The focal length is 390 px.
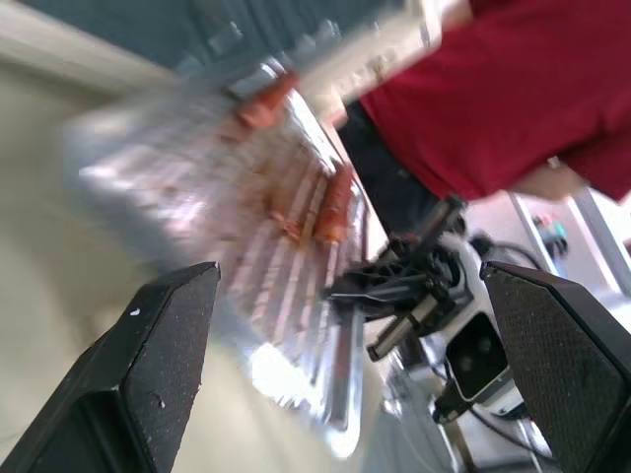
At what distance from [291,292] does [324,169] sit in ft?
0.442

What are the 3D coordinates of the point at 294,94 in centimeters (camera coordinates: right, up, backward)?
(-1.7, 11.2, -30.3)

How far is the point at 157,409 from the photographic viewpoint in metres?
0.066

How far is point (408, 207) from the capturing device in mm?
862

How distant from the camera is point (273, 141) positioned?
244mm

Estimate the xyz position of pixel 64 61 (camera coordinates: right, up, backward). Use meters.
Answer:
(-0.122, 0.085, -0.185)

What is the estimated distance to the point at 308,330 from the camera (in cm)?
18.2

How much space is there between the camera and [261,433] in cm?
24.4

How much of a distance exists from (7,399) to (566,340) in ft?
0.588

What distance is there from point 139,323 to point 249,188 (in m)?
0.136

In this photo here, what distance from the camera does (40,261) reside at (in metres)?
0.171

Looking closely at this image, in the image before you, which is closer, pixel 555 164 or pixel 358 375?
pixel 358 375

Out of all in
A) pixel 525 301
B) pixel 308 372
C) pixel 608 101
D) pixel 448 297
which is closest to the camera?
pixel 525 301

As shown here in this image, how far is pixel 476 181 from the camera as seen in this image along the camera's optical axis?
33.08 inches

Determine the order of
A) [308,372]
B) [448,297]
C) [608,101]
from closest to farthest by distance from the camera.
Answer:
1. [308,372]
2. [448,297]
3. [608,101]

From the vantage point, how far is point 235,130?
20.9 centimetres

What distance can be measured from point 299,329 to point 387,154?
0.743 meters

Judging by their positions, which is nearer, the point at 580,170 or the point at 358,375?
the point at 358,375

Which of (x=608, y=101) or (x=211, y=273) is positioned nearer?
(x=211, y=273)

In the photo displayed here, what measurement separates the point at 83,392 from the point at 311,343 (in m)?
0.130

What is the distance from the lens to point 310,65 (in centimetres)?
31.7

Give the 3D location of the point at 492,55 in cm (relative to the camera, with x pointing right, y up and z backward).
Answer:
(37.2, 38.6, -81.6)

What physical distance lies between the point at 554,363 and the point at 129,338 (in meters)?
0.078
